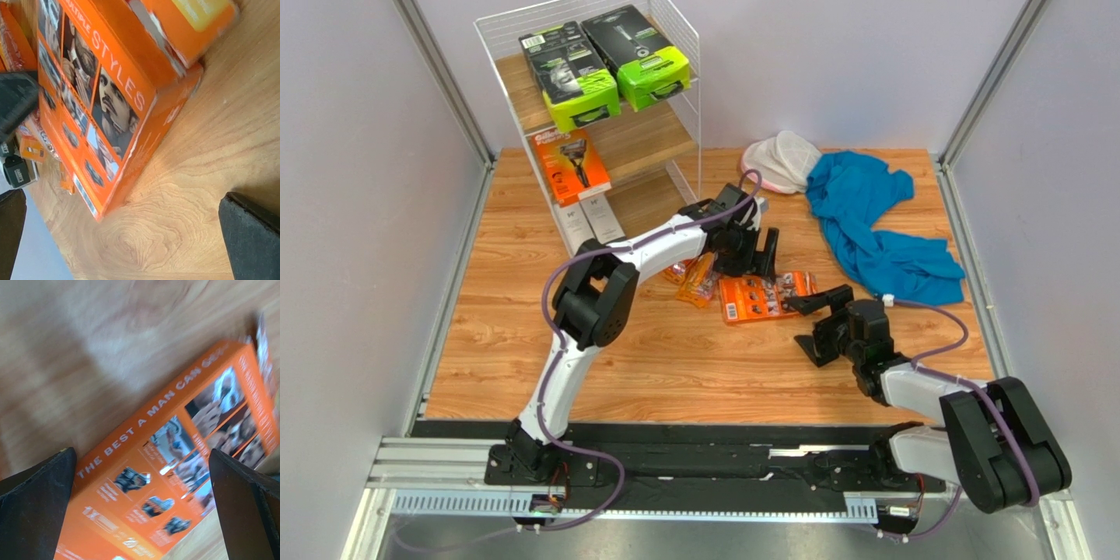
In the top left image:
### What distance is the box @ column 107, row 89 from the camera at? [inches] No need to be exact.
6 in

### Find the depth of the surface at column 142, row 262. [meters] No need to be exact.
0.29 m

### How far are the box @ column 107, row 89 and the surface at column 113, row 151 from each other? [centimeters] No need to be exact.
4 cm

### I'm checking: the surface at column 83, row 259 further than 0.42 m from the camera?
yep

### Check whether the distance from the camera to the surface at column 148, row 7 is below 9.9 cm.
nope

